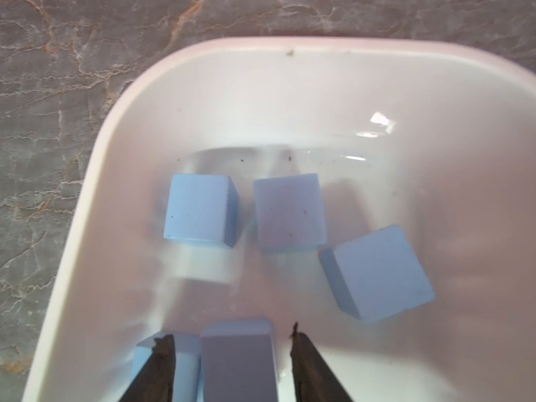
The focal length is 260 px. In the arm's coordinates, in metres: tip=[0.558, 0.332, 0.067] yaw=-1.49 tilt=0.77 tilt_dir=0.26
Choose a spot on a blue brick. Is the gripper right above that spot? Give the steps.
Blue brick: at (187, 377)
Spot straight below the gripper: (236, 346)
Offset right in the picture ≈ -0.021 m
Offset up in the picture ≈ -0.012 m
Picture right, in the arm's axes = (cos(yaw), sin(yaw)) = (cos(-1.49), sin(-1.49)) = (0.081, -0.997)
Picture up, in the arm's axes = (-sin(yaw), cos(yaw)) = (0.997, 0.081)
Move = offset right × picture right + offset up × picture up = -0.021 × (0.081, -0.997) + (-0.012) × (0.997, 0.081) = (-0.014, 0.020) m
New position = tip + move = (0.558, 0.332) + (-0.014, 0.020) = (0.544, 0.352) m
Length of the move = √((-0.014)² + 0.020²) = 0.024 m
Lined up (within 0.02 m)? 0.024 ≥ 0.02, so no
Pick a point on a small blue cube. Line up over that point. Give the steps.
Small blue cube: at (378, 281)
Spot straight below the gripper: (236, 346)
Offset right in the picture ≈ 0.058 m
Offset up in the picture ≈ 0.024 m
Picture right, in the arm's axes = (cos(yaw), sin(yaw)) = (cos(-1.49), sin(-1.49)) = (0.081, -0.997)
Picture up, in the arm's axes = (-sin(yaw), cos(yaw)) = (0.997, 0.081)
Move = offset right × picture right + offset up × picture up = 0.058 × (0.081, -0.997) + 0.024 × (0.997, 0.081) = (0.029, -0.056) m
New position = tip + move = (0.558, 0.332) + (0.029, -0.056) = (0.587, 0.276) m
Length of the move = √(0.029² + (-0.056)²) = 0.063 m
Already lined up (within 0.02 m)? 0.063 ≥ 0.02, so no
